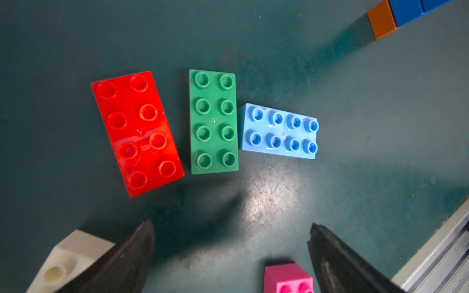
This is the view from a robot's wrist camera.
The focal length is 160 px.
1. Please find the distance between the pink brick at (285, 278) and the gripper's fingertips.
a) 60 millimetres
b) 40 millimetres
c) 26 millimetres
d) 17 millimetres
a) 60 millimetres
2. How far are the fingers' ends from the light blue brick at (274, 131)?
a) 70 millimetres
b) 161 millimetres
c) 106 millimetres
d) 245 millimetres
a) 70 millimetres
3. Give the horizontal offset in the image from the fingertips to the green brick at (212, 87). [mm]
Left 13 millimetres.
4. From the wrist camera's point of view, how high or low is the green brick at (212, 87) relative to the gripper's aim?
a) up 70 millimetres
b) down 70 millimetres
a) up 70 millimetres
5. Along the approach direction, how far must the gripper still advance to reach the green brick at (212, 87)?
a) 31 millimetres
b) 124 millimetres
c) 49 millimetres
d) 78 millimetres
c) 49 millimetres
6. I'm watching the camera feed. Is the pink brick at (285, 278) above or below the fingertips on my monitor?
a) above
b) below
b) below
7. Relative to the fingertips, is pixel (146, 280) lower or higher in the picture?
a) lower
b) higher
a) lower
